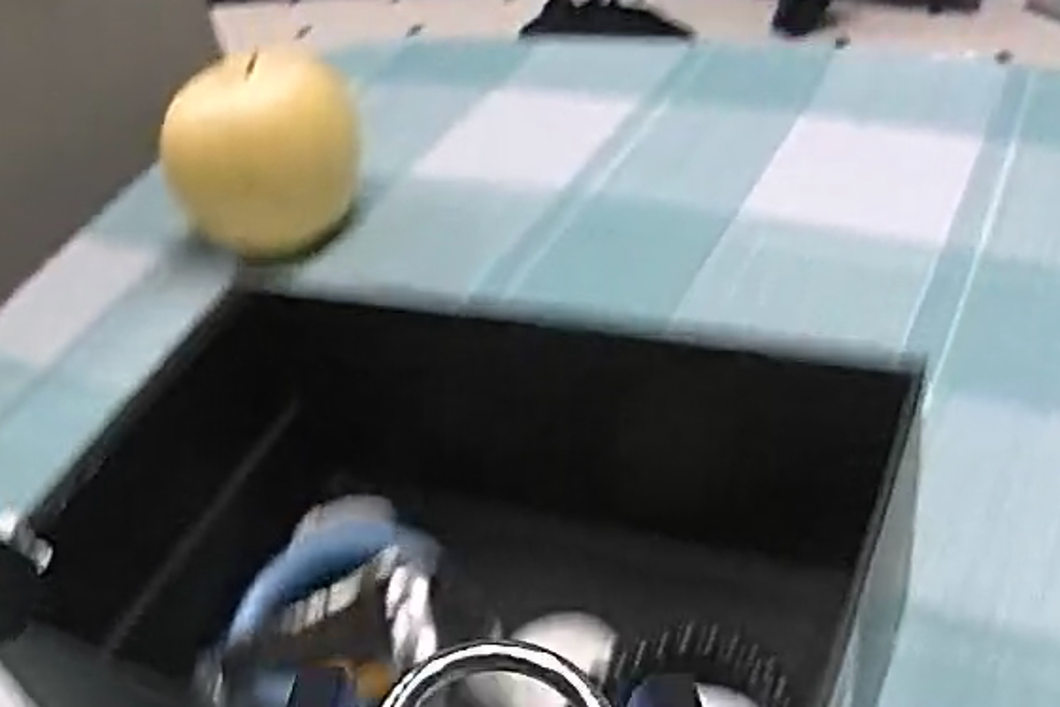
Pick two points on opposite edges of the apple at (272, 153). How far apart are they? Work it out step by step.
Real size ≈ 7.3 cm
Endpoints: (161, 153), (359, 153)
Size in pixels = 359 - 161 = 198 px
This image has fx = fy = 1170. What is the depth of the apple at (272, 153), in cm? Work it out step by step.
Distance = focal length * real size / size in pixels = 1170 * 7.3 / 198 = 43.1 cm
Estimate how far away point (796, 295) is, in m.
0.36
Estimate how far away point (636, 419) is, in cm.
26.5
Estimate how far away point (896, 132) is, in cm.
42.6
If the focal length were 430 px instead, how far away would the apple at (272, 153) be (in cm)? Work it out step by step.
Distance = focal length * real size / size in pixels = 430 * 7.3 / 198 = 15.9 cm
